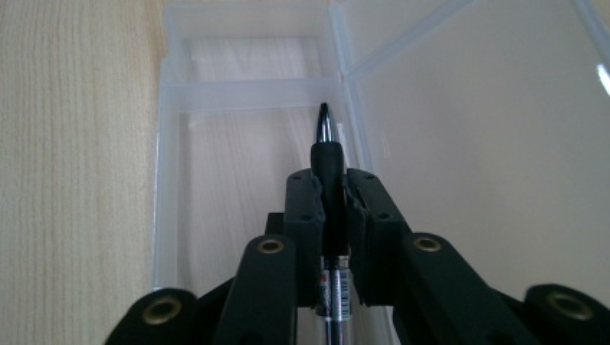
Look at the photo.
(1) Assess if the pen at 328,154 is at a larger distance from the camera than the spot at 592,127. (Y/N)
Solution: N
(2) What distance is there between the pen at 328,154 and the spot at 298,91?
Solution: 5.6 cm
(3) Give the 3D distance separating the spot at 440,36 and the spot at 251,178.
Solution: 12.9 cm
